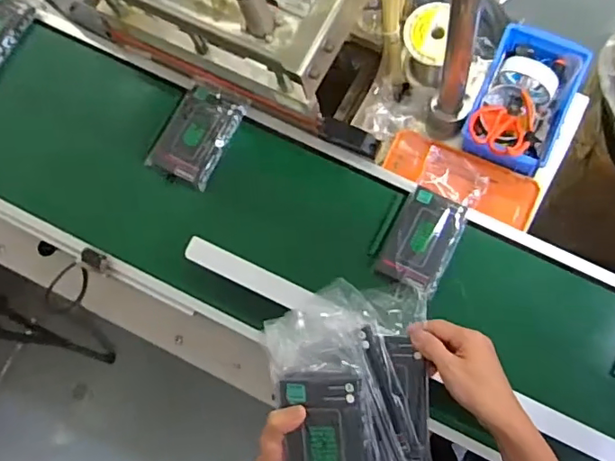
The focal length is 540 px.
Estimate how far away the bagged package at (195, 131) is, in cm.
80.0
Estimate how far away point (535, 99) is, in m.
0.791
